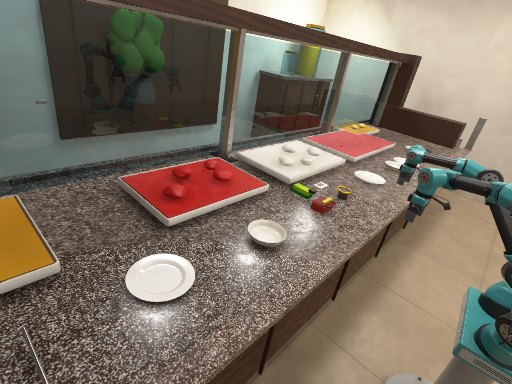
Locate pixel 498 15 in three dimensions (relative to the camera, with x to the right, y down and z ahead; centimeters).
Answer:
(350.1, -254.8, 422.7)

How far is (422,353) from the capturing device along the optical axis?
211.6cm

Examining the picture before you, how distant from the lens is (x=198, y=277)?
1194 mm

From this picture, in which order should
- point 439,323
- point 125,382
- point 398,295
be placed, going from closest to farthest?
point 125,382, point 439,323, point 398,295

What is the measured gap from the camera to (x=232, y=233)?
1.497 metres

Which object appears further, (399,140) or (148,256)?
(399,140)

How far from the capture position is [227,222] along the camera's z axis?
157.8 cm

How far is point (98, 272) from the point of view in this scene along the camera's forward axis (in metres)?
1.134

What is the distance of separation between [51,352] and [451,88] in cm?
589.5

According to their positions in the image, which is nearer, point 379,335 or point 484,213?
point 379,335

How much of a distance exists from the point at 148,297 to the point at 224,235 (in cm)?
50.6

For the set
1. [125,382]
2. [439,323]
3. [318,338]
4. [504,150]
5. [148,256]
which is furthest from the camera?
[504,150]

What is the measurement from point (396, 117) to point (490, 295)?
11.620 ft

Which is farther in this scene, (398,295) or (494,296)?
(398,295)

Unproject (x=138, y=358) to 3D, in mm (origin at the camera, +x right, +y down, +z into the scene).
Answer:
(-349, 495, 870)

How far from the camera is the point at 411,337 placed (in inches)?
87.66

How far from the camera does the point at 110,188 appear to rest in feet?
5.562

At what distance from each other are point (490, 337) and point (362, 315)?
4.125 feet

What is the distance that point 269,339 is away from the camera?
1569 mm

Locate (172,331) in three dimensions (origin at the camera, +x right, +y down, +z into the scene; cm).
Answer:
(-27.5, 46.0, 96.5)

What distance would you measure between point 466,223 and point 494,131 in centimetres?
163.7

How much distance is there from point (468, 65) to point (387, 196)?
387.7 centimetres

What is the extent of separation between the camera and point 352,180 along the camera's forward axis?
2408 mm
